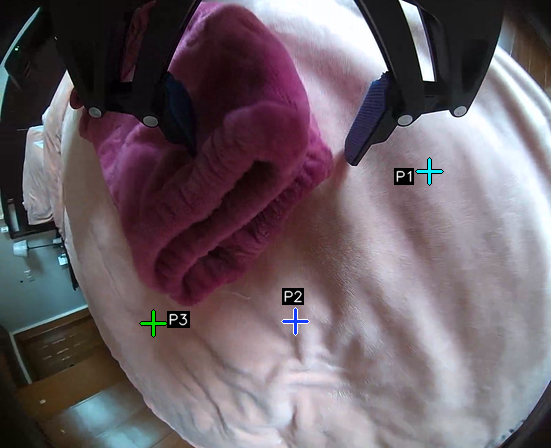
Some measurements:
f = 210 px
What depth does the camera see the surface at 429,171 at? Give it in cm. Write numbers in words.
Ten centimetres
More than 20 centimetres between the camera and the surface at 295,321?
No
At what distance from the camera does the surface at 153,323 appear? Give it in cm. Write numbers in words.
Twenty-two centimetres
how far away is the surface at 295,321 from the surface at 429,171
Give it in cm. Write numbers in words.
Thirteen centimetres
